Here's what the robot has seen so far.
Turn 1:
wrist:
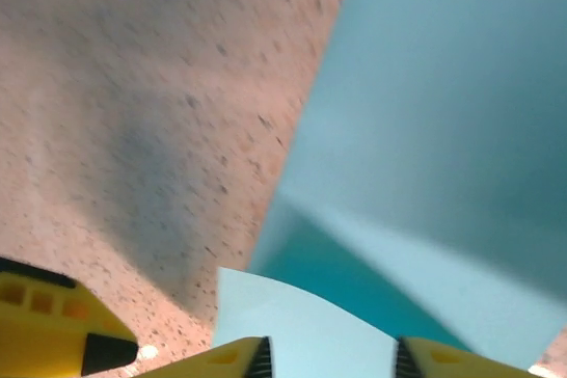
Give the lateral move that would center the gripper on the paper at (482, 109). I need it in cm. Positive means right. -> 4.0
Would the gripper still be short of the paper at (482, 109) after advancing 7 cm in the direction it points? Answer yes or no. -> no
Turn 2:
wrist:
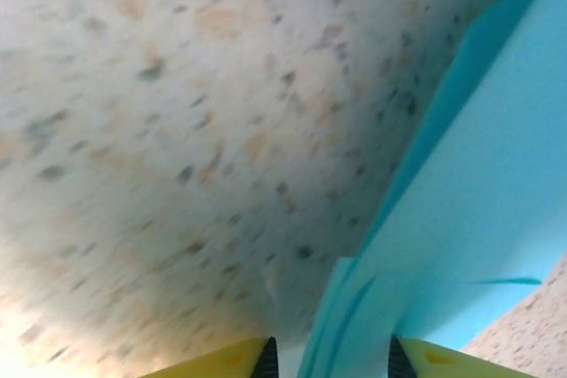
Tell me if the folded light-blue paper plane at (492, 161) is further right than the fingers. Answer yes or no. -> yes
